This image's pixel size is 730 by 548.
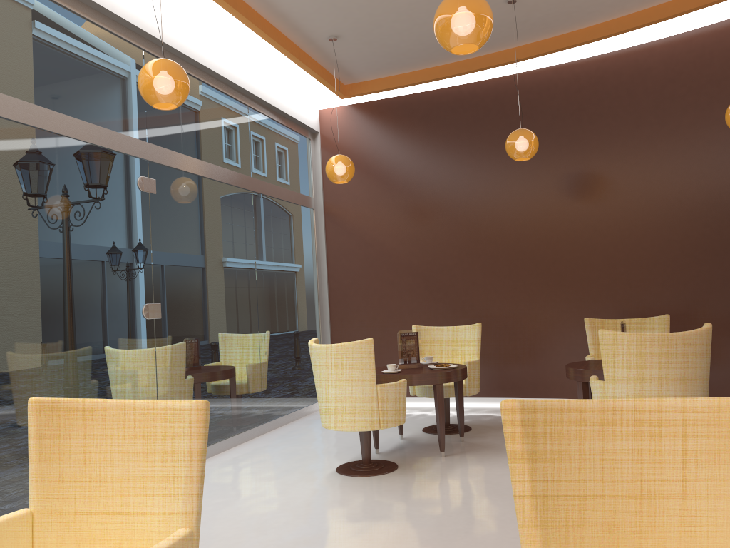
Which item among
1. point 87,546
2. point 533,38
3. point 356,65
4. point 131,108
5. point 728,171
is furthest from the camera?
point 356,65

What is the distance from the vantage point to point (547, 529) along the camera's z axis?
146 cm

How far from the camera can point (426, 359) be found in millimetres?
5764

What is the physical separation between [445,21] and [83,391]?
3.26 meters

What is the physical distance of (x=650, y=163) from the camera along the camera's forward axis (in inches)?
257

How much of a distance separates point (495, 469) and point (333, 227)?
13.8ft

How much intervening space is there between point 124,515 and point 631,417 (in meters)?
1.58

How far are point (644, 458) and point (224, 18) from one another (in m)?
5.29

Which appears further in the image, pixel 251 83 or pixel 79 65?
pixel 251 83

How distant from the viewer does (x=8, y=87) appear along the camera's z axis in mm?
3846

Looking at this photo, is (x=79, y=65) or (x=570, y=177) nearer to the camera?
(x=79, y=65)

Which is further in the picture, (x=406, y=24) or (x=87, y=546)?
(x=406, y=24)

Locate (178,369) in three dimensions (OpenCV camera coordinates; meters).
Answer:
(-1.54, 0.79, 5.22)

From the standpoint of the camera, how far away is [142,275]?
4874mm

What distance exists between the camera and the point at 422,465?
15.9 ft

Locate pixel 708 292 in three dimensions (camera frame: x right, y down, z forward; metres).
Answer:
(3.37, 0.18, 6.21)

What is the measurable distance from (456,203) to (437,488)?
159 inches

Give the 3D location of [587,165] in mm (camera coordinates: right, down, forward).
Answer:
(2415, -1182, 6876)

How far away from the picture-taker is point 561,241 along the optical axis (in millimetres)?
6997

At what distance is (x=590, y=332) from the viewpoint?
5.91 metres

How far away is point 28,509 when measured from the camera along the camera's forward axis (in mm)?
1994

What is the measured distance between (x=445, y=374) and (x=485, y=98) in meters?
3.74

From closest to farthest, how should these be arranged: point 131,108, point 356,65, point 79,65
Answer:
1. point 79,65
2. point 131,108
3. point 356,65
